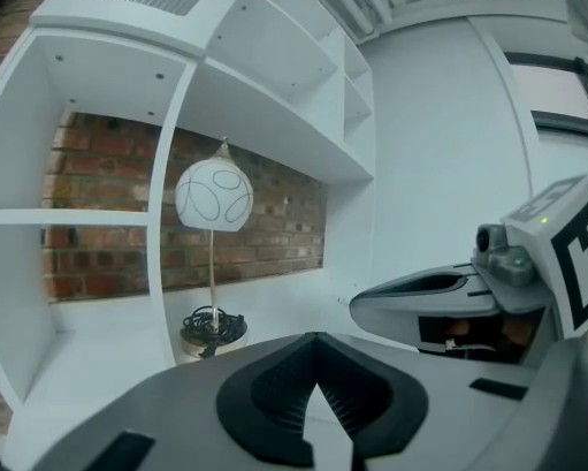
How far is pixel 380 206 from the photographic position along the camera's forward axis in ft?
2.17

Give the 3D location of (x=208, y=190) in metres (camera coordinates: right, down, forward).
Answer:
(-0.122, -0.064, 0.236)

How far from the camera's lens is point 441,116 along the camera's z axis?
1.591 feet

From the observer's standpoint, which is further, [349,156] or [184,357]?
[349,156]

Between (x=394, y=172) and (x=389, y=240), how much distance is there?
28.1cm

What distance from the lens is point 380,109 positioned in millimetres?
656

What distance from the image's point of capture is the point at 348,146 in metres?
0.50

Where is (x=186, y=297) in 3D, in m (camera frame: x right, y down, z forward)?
(-0.286, 0.160, 0.411)

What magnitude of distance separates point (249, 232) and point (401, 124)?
0.77 meters

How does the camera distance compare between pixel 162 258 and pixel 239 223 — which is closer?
pixel 239 223

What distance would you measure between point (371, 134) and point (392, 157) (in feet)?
0.48

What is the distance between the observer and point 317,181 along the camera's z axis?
2.877 ft

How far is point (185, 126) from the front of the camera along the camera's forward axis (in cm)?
37.9

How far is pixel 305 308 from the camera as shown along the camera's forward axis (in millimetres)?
548

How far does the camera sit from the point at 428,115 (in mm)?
517

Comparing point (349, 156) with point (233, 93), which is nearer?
point (233, 93)

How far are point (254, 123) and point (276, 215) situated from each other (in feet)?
1.25
